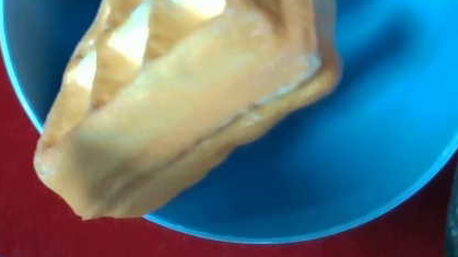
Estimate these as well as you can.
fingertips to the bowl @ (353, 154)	8 centimeters
